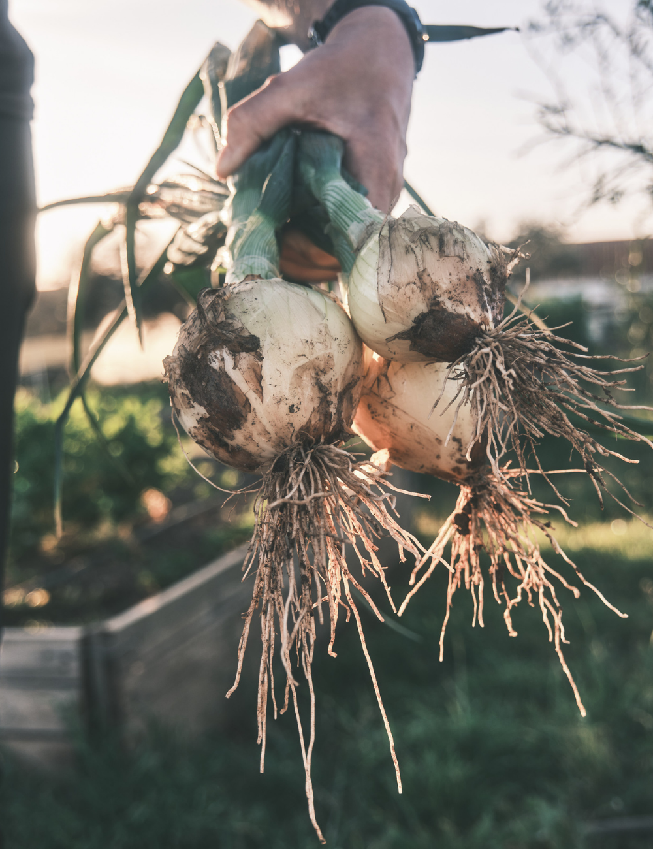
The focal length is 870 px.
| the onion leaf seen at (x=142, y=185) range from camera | 53 cm |
